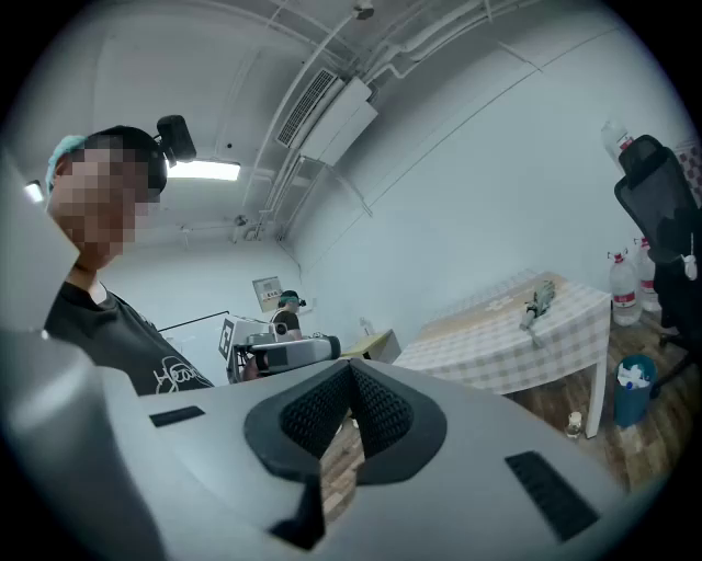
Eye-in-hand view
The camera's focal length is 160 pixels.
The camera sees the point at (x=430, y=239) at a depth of 1.31 meters.
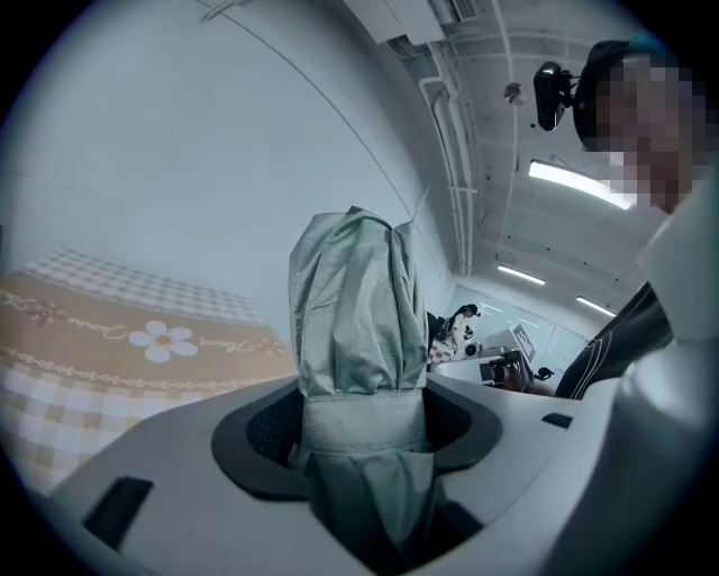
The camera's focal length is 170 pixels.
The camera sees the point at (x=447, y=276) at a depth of 3.88 meters.
